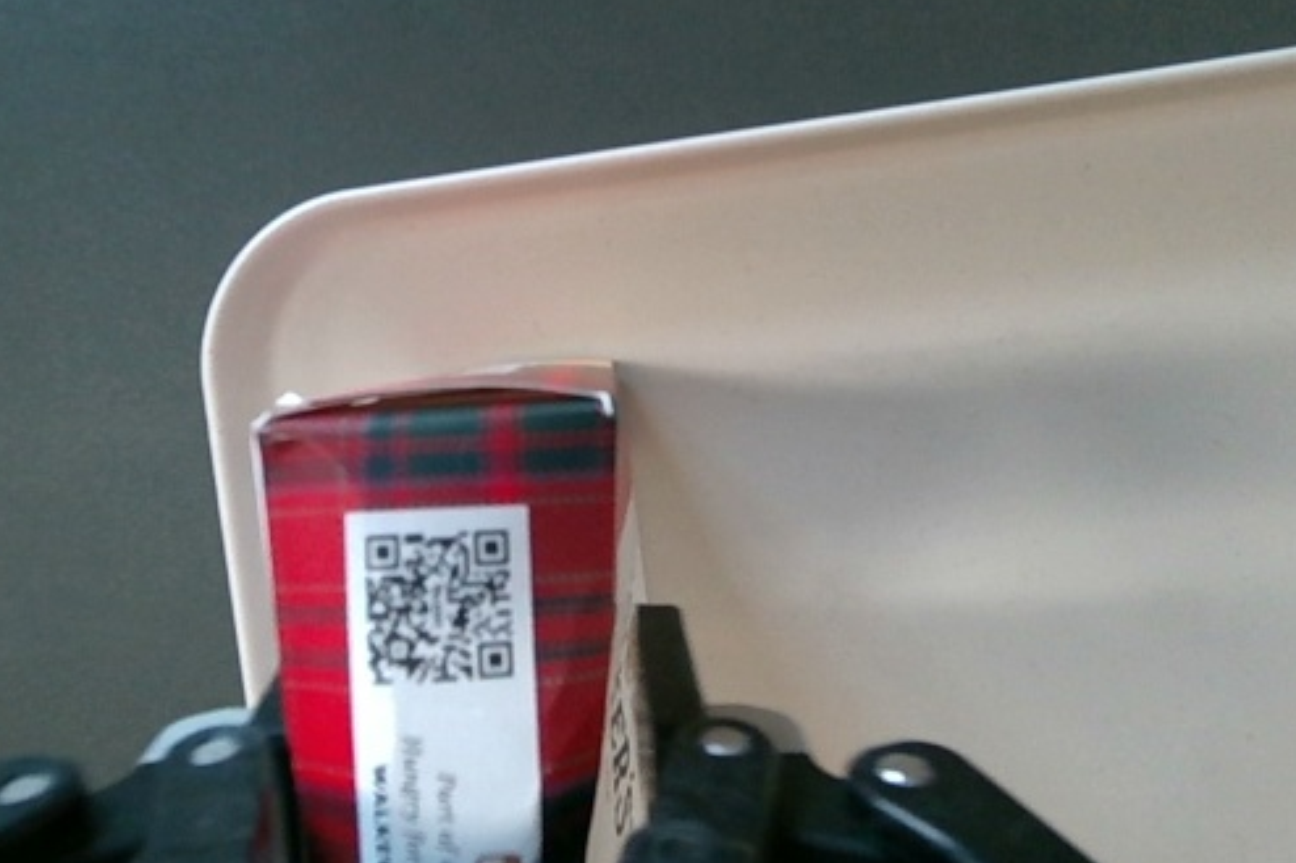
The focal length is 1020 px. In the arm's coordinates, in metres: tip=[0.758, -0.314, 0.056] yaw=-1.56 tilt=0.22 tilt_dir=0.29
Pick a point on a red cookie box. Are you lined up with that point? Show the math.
Red cookie box: at (444, 659)
Going straight down, the gripper lands at: (485, 643)
Error right in the picture ≈ 0.004 m
Error up in the picture ≈ 0.016 m
Picture right, in the arm's axes = (cos(yaw), sin(yaw)) = (cos(-1.56), sin(-1.56)) = (0.011, -1.000)
Picture up, in the arm's axes = (-sin(yaw), cos(yaw)) = (1.000, 0.011)
Move = error right * picture right + error up * picture up = 0.004 * (0.011, -1.000) + 0.016 * (1.000, 0.011) = (0.016, -0.004) m
Target = tip + move = (0.758, -0.314) + (0.016, -0.004) = (0.774, -0.318) m
Length of the move = sqrt(0.016^2 + (-0.004)^2) = 0.016 m
Lined up (within 0.02 m)? 0.016 < 0.02, so yes
